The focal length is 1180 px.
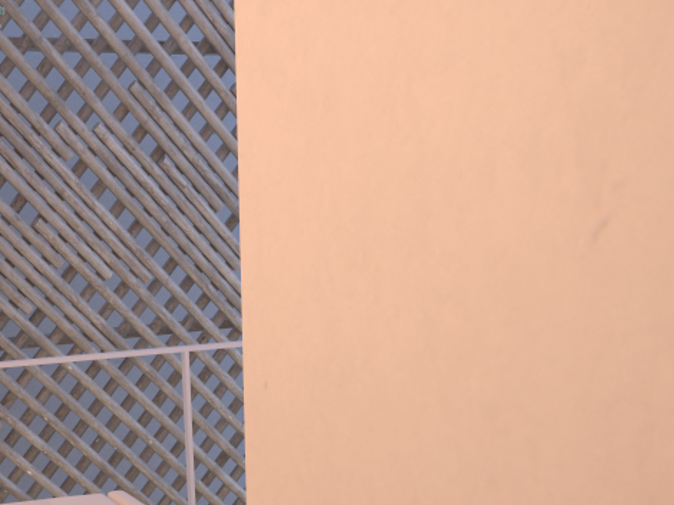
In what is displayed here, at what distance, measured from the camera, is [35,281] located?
355cm

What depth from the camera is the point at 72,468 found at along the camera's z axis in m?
3.62

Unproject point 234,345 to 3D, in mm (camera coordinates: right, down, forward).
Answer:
(-178, 153, 2128)

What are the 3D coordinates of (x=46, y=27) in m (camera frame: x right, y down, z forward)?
(-1.08, -0.77, 4.88)

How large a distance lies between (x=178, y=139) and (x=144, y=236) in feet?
4.42

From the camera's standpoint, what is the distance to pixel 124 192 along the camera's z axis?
3.70 m

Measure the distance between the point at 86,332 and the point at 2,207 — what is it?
0.42 meters

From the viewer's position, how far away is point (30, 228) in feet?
11.6

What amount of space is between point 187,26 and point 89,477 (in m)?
1.97

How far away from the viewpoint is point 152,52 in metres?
3.75

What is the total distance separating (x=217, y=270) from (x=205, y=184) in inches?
9.8

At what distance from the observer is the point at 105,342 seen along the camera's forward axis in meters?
3.67

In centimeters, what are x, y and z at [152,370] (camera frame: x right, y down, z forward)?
(-57, 35, 377)

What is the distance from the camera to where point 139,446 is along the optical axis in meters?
5.11

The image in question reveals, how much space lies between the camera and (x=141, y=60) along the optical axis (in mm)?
5062

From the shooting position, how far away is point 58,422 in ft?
11.8

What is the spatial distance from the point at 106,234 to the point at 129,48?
0.51m
